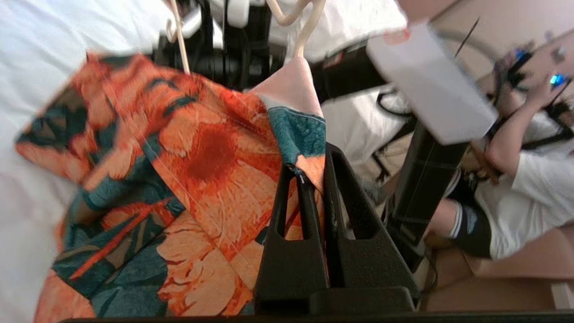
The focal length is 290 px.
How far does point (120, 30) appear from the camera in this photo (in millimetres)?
548

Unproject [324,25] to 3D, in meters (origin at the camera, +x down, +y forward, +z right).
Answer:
(-0.484, 1.004, 0.138)

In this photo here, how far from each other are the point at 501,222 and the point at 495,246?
117 mm

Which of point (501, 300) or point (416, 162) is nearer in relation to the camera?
point (416, 162)

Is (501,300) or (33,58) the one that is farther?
(501,300)

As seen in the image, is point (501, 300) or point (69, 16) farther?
point (501, 300)

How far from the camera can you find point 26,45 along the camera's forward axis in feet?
1.397

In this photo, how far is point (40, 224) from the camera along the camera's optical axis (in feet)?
1.178

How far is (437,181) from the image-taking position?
393 millimetres

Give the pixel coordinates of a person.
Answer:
(533, 188)

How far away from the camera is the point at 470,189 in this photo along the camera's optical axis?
50.69 inches

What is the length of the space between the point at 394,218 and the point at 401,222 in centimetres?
1.3

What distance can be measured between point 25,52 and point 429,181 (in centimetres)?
60.6

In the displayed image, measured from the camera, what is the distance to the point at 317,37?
1.009 m

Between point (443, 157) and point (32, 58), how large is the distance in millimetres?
587

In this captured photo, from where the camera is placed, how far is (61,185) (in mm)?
390

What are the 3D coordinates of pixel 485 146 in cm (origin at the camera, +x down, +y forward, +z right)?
(-7.5, 117.0, 81.8)

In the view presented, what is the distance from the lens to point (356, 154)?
1.182 meters
